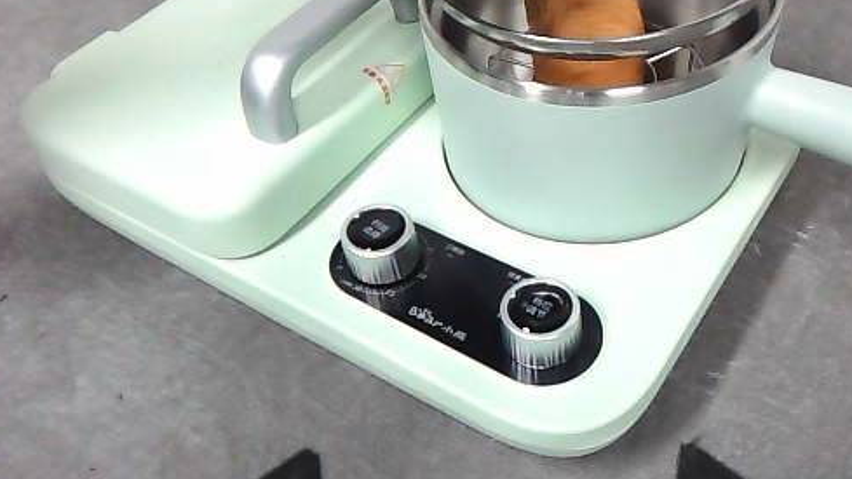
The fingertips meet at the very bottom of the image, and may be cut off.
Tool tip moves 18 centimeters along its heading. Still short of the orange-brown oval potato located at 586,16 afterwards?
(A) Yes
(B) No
A
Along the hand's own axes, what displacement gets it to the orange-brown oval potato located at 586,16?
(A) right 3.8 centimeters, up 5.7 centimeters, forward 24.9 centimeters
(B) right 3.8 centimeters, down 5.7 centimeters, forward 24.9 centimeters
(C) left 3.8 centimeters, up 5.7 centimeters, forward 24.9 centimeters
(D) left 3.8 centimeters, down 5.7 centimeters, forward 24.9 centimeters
A
